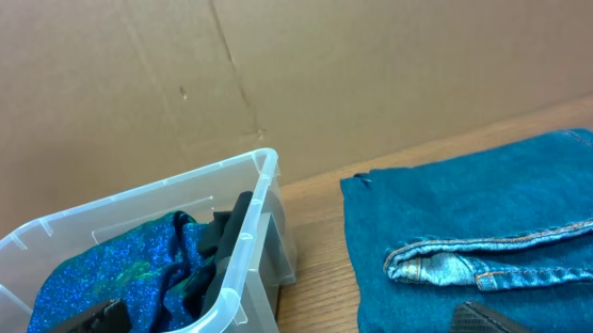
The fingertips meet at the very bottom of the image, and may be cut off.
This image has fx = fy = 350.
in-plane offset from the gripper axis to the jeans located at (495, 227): right 17.4cm, down 7.9cm
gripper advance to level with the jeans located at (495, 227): 18.2cm
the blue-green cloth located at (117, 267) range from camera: 34.7cm
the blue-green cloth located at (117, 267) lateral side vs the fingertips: left
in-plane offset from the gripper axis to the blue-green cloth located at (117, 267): left 17.4cm, down 14.3cm
